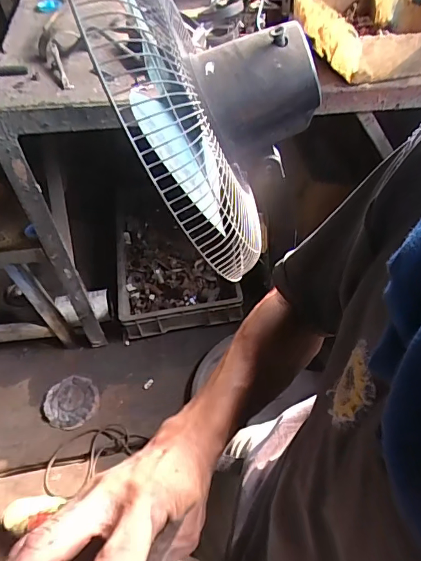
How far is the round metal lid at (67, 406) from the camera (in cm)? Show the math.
Edge pixels: (42, 403), (99, 403)
Physical size: about 16.5 cm
Size in pixels = 99 - 42 = 57 px
Focal length: about 440 px
Distance from the camera = focal length * physical size / size in pixels = 440 * 16.5 / 57 = 127.4 cm
